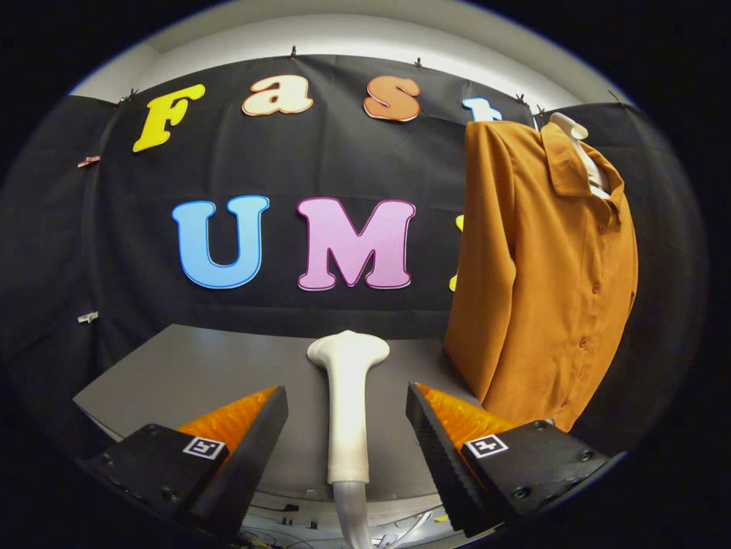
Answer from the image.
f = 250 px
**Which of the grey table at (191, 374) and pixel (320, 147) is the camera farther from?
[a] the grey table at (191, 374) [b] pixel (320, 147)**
[b] pixel (320, 147)

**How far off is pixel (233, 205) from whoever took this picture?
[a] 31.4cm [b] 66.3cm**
[b] 66.3cm

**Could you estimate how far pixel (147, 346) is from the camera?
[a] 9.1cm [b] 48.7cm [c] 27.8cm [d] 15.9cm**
[c] 27.8cm

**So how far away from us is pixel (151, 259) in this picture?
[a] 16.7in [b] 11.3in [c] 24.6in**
[c] 24.6in

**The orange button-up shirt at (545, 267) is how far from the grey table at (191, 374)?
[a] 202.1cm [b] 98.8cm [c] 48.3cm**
[c] 48.3cm

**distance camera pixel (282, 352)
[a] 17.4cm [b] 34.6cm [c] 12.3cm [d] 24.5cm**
[b] 34.6cm

